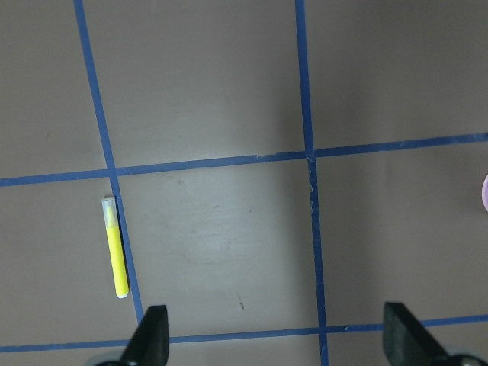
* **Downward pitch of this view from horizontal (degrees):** 77
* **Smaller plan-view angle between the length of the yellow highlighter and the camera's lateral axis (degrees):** 86
